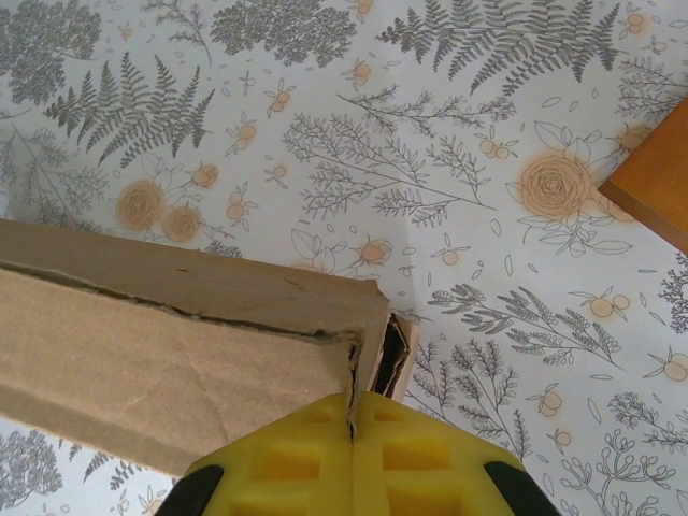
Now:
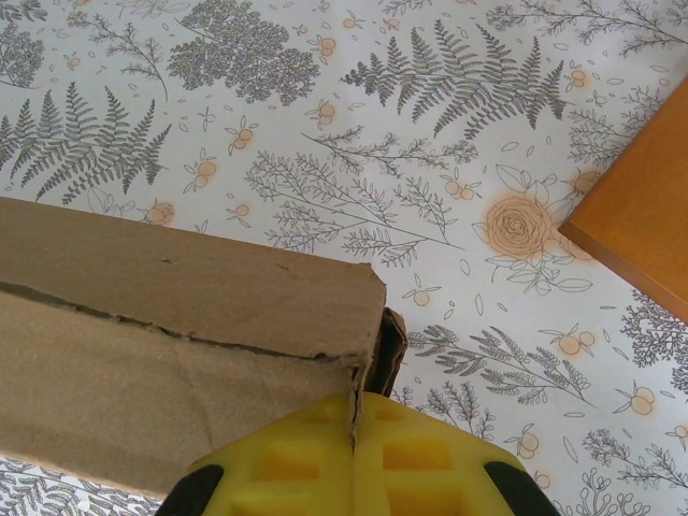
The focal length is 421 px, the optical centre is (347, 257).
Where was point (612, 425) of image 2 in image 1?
[641, 389]
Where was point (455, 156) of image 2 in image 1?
[491, 113]
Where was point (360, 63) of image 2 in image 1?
[397, 20]
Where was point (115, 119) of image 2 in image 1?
[164, 86]
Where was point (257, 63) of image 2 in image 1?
[295, 25]
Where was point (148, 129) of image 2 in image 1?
[194, 95]
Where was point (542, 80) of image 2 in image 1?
[592, 27]
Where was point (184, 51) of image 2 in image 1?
[226, 15]
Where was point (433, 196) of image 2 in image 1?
[467, 155]
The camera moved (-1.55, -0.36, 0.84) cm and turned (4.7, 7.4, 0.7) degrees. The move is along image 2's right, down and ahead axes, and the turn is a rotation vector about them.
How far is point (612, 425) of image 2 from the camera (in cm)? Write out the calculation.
In image 1: (641, 389)
Lens distortion: small
Without the rotation = (641, 389) rotated by (-4.7, -7.4, -0.7) degrees = (575, 413)
Shift in x = 575 − 612 = -37 px
Pixels from centre = 575 − 347 = 228 px
Depth = (focal length × move right − pixels from centre × move ahead) / shift = (421 × (-1.55) − 228 × 0.84) / (-37) = (-652.55 − 191.52) / (-37) = -844.07 / (-37) = 22.8 cm
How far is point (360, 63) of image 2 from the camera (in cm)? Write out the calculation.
In image 1: (397, 20)
Lens distortion: small
Without the rotation = (397, 20) rotated by (-4.7, -7.4, -0.7) degrees = (339, 65)
Shift in x = 339 − 360 = -21 px
Pixels from centre = 339 − 347 = -8 px
Depth = (focal length × move right − pixels from centre × move ahead) / shift = (421 × (-1.55) − (-8) × 0.84) / (-21) = (-652.55 − (-6.72)) / (-21) = -645.83 / (-21) = 30.8 cm
